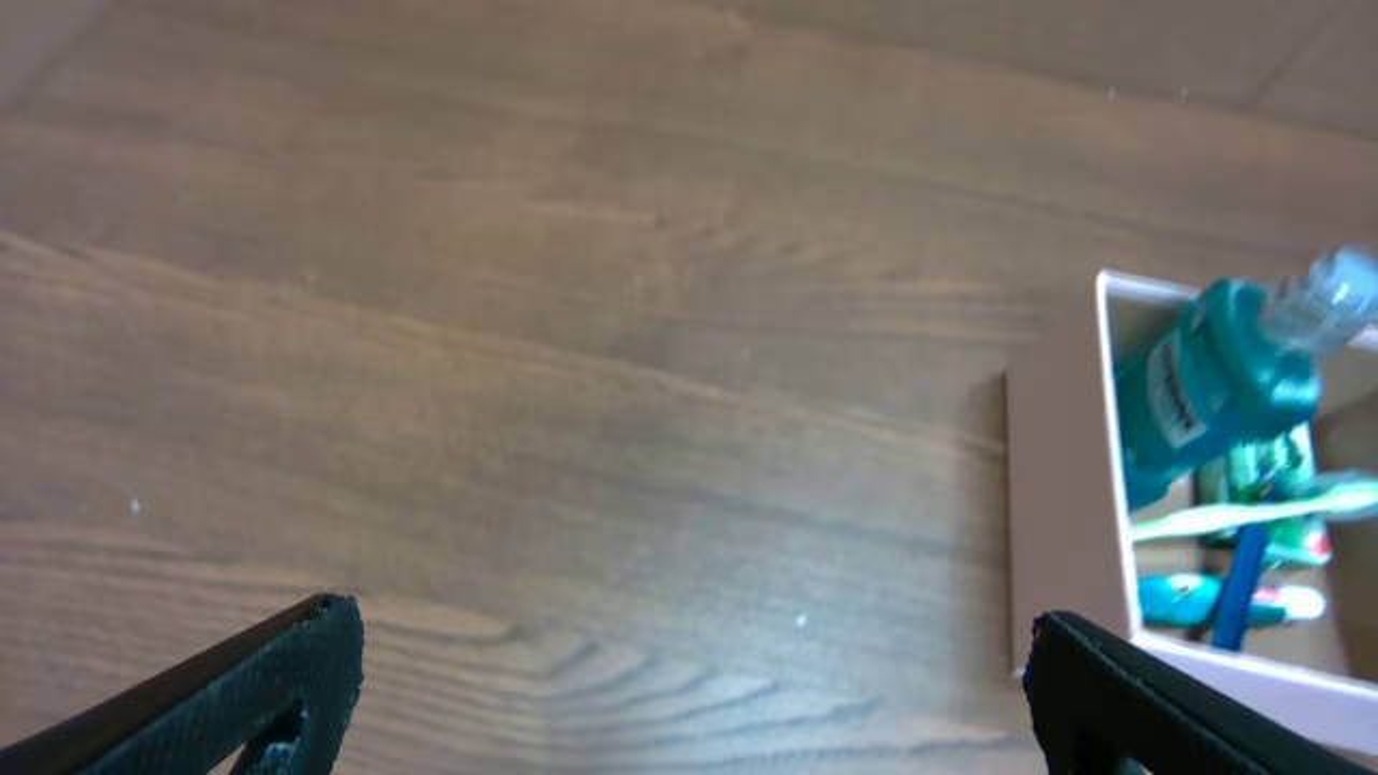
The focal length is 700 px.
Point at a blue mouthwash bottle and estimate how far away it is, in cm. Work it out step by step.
Position in the image: (1217, 388)
Edges: (1207, 289), (1282, 432)
Apparent span = sqrt((1282 - 1207)^2 + (432 - 289)^2) = 161 px
True span: about 7.2 cm
Distance from the camera = focal length * true span / apparent span = 700 * 7.2 / 161 = 31.3 cm
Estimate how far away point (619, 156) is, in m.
0.509
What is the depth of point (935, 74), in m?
0.585
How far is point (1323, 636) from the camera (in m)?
0.377
